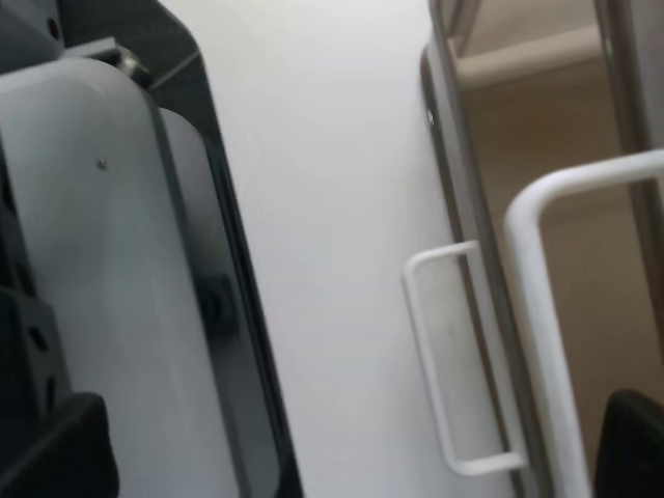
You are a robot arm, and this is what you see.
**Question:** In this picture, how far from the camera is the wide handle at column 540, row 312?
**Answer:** roughly 12.3 centimetres

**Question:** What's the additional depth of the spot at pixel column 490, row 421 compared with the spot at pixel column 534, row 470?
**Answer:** roughly 7.3 centimetres

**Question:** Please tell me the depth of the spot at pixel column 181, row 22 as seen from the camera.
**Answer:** roughly 35.7 centimetres

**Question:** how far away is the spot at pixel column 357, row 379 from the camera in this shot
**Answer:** roughly 34.8 centimetres

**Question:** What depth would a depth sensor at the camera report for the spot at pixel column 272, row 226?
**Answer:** roughly 35.2 centimetres

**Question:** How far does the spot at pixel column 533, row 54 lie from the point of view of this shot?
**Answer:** roughly 33.0 centimetres

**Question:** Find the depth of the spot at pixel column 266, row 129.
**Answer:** roughly 35.2 centimetres

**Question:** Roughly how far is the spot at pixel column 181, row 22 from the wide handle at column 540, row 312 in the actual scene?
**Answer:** roughly 30.0 centimetres

